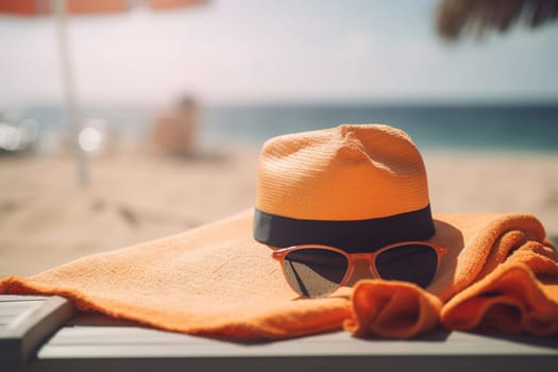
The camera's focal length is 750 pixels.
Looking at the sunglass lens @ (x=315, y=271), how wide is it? Roughly 53 mm
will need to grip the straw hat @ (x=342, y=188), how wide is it Roughly 149 mm
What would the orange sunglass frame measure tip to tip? Roughly 148 mm
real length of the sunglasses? Roughly 135 mm
